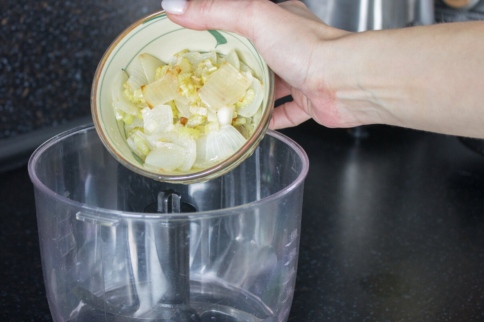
* **longest extent of the bowl rim @ (149, 215):** 6.3 in
* **the bowl @ (163, 49) vs the bowl rim @ (149, 215) farther:** the bowl
* **the bowl @ (163, 49) physical width:** 4.9 in
* **dist the bowl @ (163, 49) to the bowl rim @ (149, 215):** 6.3 in
* **the onion piece @ (223, 86) camera distance:** 20.2 in
* **gripper opening for the food in bowl @ (186, 109):** 4.1 in
